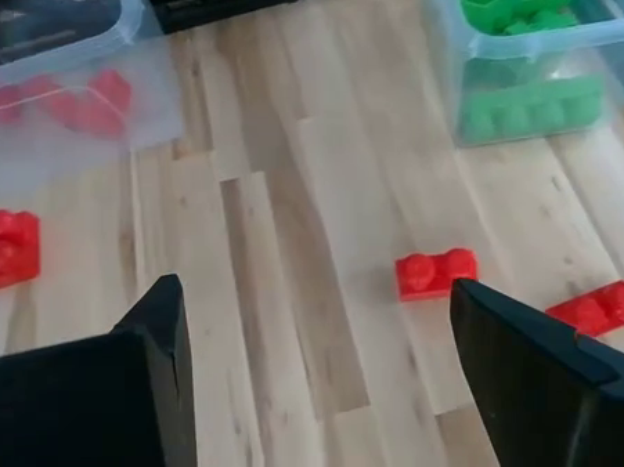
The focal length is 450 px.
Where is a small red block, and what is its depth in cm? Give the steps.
Location: (602, 310)
Endpoints: (591, 292), (607, 332)
Size in the image = sqrt((607 - 591)^2 + (332 - 292)^2) = 43 px
Actual size ≈ 3.0 cm
Depth = focal length * actual size / size in the image = 450 * 3.0 / 43 = 31.4 cm
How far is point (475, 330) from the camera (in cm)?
9.4
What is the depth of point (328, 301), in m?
0.378
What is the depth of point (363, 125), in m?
0.448
